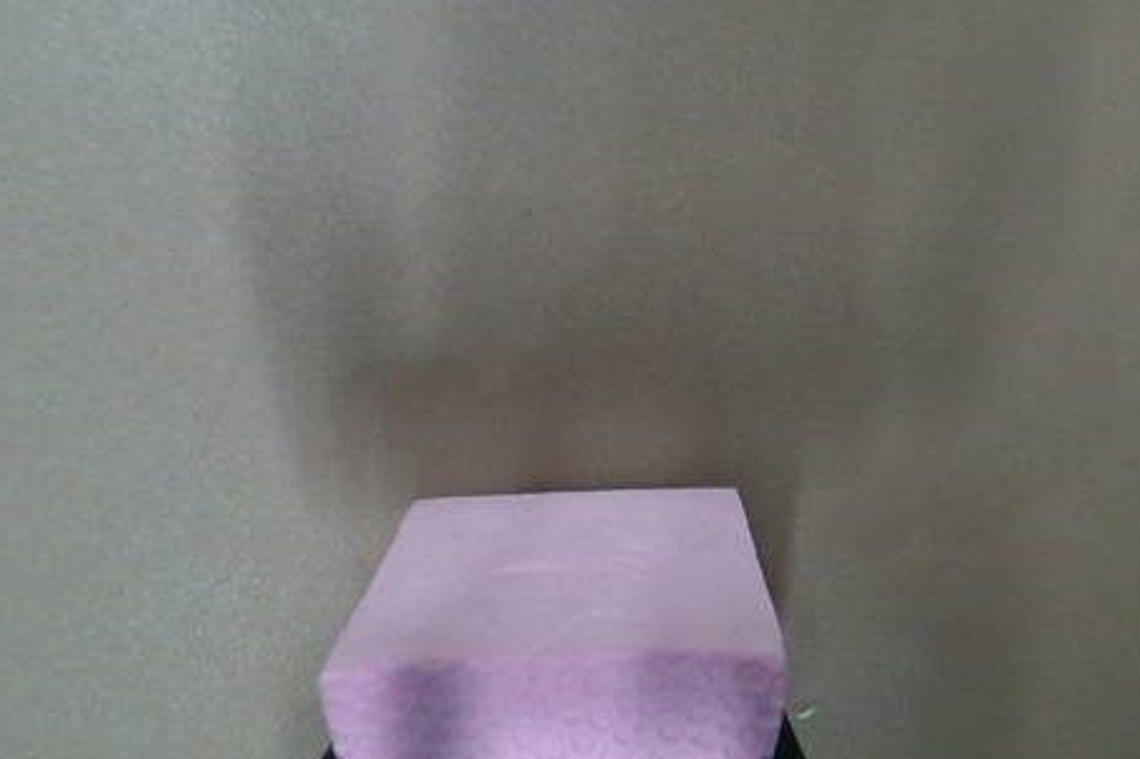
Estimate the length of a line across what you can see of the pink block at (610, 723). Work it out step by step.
Real span ≈ 5.5 cm
Opposite edges: (329, 723), (778, 723)
Apparent span = 778 − 329 = 449 px
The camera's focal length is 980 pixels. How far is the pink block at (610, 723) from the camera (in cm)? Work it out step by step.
Depth = focal length × real span ÷ apparent span = 980 × 5.5 ÷ 449 = 12.0 cm
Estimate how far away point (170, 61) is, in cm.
15.6
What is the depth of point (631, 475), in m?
0.185
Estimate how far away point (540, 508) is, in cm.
16.8
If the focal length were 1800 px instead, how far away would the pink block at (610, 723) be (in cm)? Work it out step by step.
Depth = focal length × real span ÷ apparent span = 1800 × 5.5 ÷ 449 = 22.0 cm
